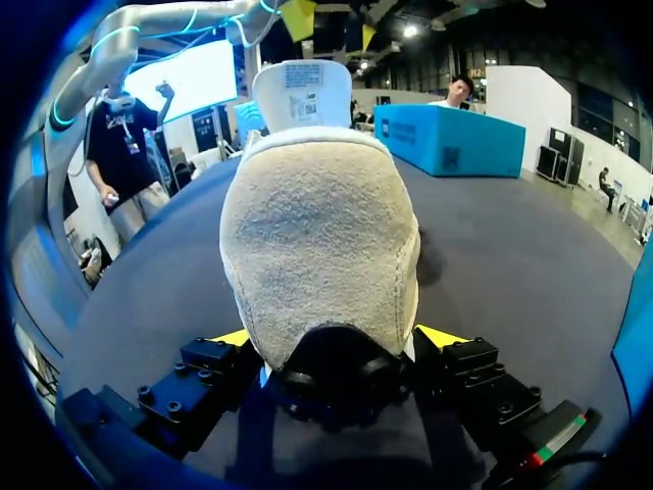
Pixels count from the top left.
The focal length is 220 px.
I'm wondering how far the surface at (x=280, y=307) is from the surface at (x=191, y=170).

The distance of the surface at (x=191, y=170) from the surface at (x=280, y=307) is about 427.6 centimetres.

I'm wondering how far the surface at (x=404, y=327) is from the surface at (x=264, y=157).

The distance of the surface at (x=264, y=157) from the surface at (x=404, y=327) is about 8.0 centimetres.

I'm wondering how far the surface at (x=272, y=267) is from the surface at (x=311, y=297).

The distance of the surface at (x=311, y=297) from the surface at (x=272, y=267) is about 1.6 centimetres.

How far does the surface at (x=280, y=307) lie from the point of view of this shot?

In camera coordinates, the surface at (x=280, y=307) has a depth of 6.9 centimetres.

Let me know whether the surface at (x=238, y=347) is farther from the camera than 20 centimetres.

No

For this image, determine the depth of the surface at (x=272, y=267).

The z-distance from the camera to the surface at (x=272, y=267) is 6.7 centimetres.

